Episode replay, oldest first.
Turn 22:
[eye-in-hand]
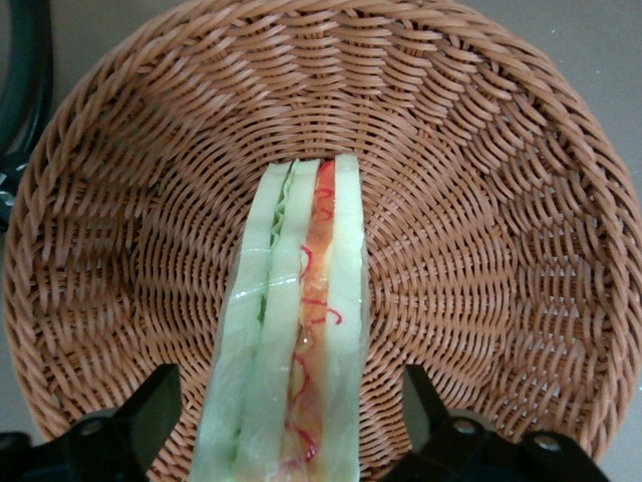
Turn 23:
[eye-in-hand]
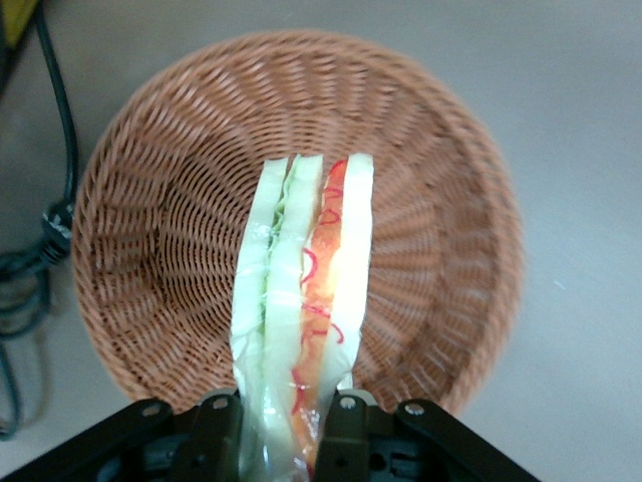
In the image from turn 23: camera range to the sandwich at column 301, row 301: 13.5 centimeters
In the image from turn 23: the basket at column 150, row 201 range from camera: 28.5 centimeters
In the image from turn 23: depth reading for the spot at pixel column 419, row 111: 24.2 centimeters
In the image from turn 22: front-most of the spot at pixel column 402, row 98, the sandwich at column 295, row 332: the sandwich at column 295, row 332
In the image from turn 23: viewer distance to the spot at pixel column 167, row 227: 29.3 centimeters
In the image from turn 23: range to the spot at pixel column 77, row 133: 30.2 centimeters
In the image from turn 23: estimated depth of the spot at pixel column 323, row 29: 28.3 centimeters
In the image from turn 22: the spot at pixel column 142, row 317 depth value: 22.4 centimeters
